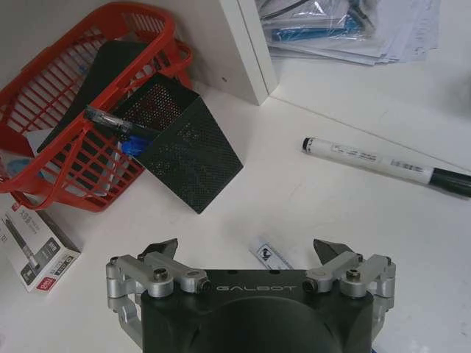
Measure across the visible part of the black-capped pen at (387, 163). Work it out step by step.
Physical size ≈ 1.6 cm
Endpoints: (385, 174), (390, 156)
Size in the image = √((390 − 385)² + (174 − 156)²) = 19 px
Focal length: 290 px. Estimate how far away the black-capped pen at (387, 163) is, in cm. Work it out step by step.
Depth = focal length × physical size / size in the image = 290 × 1.6 / 19 = 24.4 cm
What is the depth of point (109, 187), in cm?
31.0
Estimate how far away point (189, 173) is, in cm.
24.5
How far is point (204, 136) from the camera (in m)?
0.23
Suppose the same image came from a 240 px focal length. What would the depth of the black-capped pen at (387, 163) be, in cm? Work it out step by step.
Depth = focal length × physical size / size in the image = 240 × 1.6 / 19 = 20.2 cm
